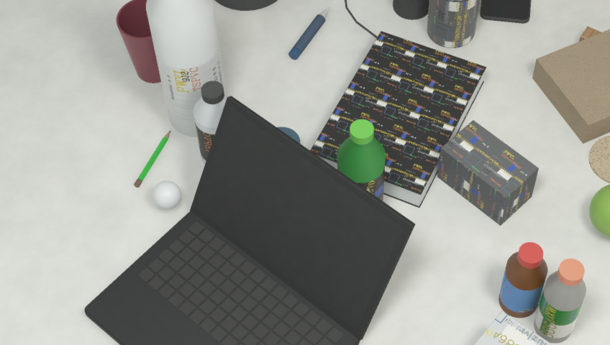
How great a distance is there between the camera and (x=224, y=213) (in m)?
1.523

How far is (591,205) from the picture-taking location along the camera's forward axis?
1508 millimetres

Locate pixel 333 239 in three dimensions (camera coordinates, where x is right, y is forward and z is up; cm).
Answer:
(3.6, 142.4, -8.4)

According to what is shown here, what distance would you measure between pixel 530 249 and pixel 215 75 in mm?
491

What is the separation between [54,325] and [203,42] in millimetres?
417

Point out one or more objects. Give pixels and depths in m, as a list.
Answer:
- marker (308,34): 1.729 m
- bottle (560,302): 1.360 m

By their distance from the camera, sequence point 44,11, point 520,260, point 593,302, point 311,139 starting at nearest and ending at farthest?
point 520,260 < point 593,302 < point 311,139 < point 44,11

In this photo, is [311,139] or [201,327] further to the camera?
[311,139]

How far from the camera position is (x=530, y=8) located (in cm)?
175.9

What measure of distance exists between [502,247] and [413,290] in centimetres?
13.8

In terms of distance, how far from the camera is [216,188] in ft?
4.984

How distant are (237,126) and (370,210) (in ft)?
0.718

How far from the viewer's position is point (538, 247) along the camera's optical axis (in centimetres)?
138.2

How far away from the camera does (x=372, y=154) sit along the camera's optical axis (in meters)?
1.433

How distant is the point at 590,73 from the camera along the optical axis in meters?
1.633

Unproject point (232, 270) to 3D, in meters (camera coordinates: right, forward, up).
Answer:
(-0.096, 1.503, -0.130)

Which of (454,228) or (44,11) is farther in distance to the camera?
(44,11)

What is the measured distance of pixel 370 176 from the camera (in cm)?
144.9
